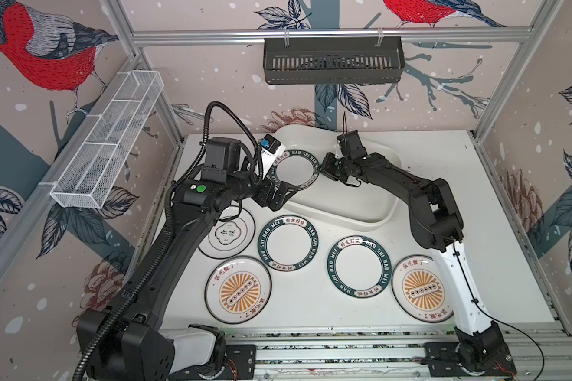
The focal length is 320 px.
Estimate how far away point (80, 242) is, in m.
0.774
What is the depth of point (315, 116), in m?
1.225
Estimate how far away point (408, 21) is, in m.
0.945
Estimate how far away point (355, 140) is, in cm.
88.5
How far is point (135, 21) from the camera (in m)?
0.924
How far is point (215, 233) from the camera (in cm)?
96.6
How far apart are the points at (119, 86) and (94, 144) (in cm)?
19.8
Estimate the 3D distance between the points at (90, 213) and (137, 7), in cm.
58.6
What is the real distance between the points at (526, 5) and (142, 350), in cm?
117.6
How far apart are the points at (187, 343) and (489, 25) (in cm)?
111.5
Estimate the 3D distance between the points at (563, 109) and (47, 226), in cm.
126.1
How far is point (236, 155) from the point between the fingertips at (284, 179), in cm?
18.9
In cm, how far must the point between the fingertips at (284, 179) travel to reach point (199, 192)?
26.5
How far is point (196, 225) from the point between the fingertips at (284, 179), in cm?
30.2
